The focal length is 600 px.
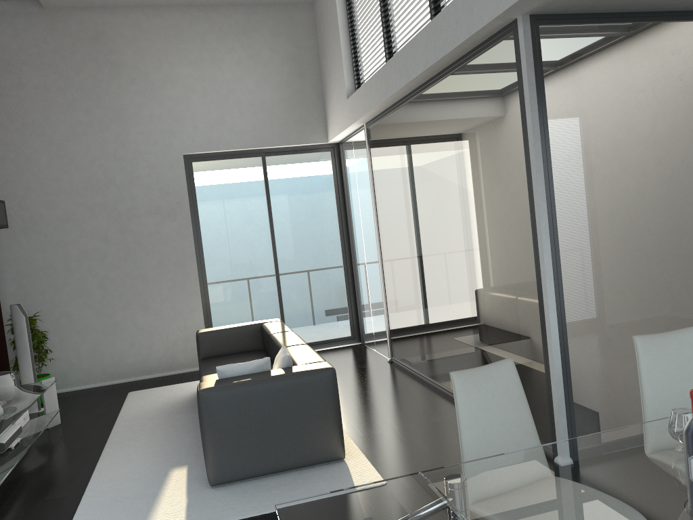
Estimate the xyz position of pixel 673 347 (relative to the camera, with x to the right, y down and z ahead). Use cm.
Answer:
(146, 39, 269)

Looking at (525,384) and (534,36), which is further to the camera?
(525,384)

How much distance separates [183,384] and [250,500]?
3.44 meters

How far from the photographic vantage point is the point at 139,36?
7260 mm

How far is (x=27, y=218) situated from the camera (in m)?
7.02

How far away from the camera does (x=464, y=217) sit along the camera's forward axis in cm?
456

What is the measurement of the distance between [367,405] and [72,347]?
155 inches

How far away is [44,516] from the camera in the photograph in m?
3.76

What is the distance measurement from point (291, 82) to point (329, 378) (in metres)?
4.85

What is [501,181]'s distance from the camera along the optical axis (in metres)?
3.96

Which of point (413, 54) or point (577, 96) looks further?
point (413, 54)

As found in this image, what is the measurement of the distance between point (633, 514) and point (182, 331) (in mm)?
6509

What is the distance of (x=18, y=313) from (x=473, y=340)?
4625 millimetres

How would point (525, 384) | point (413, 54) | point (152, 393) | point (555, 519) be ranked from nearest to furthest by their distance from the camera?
point (555, 519), point (525, 384), point (413, 54), point (152, 393)

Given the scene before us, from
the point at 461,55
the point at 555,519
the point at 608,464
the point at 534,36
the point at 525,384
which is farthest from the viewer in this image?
the point at 461,55

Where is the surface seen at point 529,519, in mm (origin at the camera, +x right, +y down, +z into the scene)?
(504, 715, 1654)

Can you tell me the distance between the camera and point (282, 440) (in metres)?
3.95

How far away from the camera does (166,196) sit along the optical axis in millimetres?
7391

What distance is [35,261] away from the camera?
7.05 meters

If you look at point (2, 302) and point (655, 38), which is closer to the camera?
point (655, 38)

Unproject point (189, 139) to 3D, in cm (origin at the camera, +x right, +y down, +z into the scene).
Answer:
(-194, -150, 744)

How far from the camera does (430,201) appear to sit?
16.9 feet

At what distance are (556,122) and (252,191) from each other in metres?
4.84
